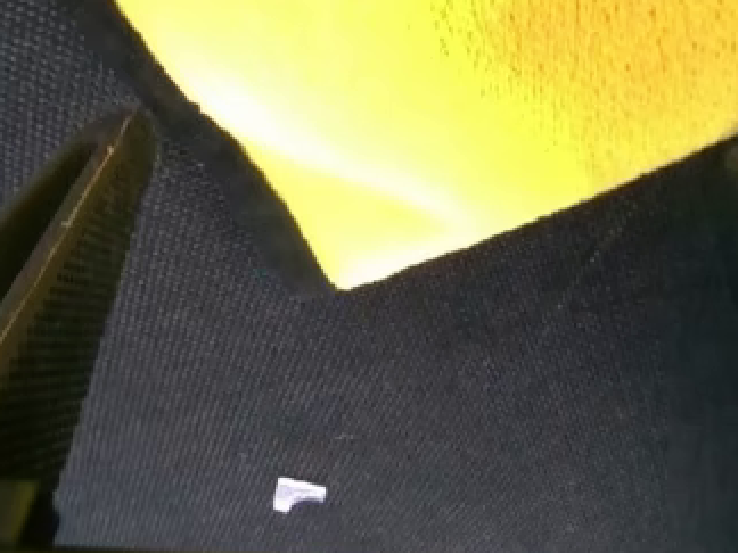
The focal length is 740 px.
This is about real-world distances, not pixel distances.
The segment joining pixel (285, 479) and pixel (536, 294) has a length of 8 centimetres.
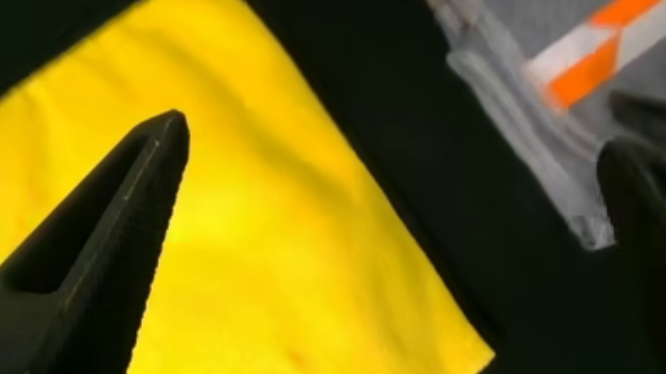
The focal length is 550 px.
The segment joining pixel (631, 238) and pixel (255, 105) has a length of 23 centimetres.
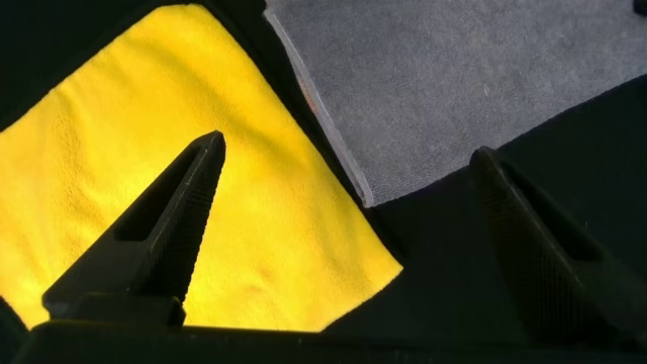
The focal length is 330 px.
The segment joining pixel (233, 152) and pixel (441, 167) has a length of 15 centimetres.
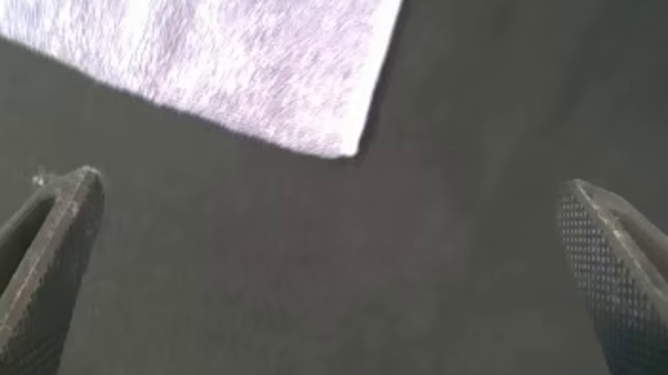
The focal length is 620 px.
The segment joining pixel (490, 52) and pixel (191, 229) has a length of 16 centimetres.
